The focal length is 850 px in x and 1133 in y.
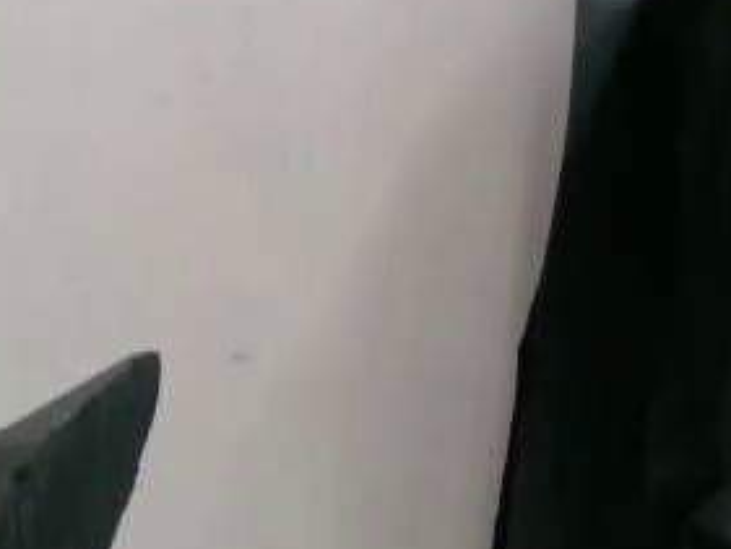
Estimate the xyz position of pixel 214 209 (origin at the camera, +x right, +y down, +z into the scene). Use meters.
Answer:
(-0.080, -0.025, 0.464)

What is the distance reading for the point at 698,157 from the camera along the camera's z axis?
0.431 metres

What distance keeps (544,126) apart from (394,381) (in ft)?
0.451

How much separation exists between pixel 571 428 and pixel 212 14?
0.243 m

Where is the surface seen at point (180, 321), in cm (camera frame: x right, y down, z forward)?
(-10.1, 2.1, 47.0)

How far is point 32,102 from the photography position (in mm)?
450

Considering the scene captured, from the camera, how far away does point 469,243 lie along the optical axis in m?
0.478

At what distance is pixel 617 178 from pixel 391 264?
13.4 centimetres

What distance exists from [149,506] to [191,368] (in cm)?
6.5

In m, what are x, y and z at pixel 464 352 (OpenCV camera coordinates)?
(0.058, 0.035, 0.485)

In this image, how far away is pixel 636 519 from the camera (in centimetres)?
47.2

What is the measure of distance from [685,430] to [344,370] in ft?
0.650

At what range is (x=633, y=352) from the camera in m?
0.435

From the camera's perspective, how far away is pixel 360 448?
48.7 centimetres

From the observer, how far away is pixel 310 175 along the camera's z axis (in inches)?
18.34

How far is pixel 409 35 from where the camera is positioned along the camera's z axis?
460mm

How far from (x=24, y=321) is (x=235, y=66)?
0.503 ft

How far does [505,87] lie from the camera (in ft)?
1.538
